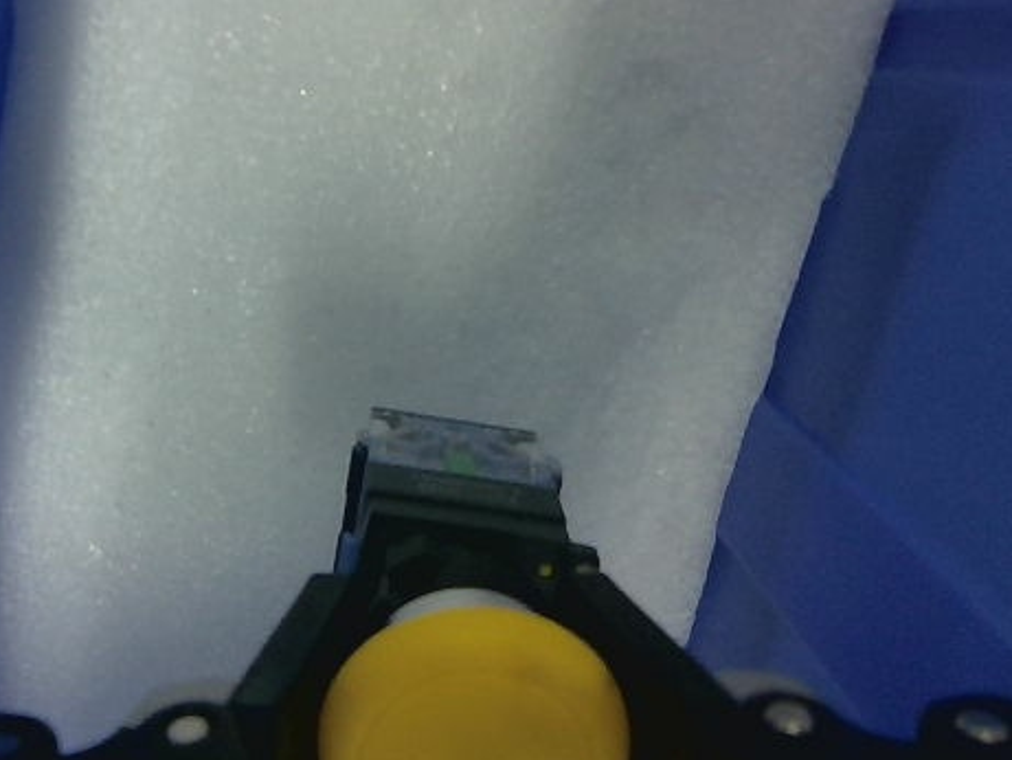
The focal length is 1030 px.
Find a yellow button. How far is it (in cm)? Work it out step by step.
Location: (464, 695)
Edge pixels: (328, 696), (620, 696)
Span in the image = 620 - 328 = 292 px
Actual span ≈ 3.4 cm
Distance from the camera = focal length × actual span / span in the image = 1030 × 3.4 / 292 = 12.0 cm
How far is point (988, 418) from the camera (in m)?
0.16
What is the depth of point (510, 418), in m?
0.24
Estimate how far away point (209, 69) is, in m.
0.22
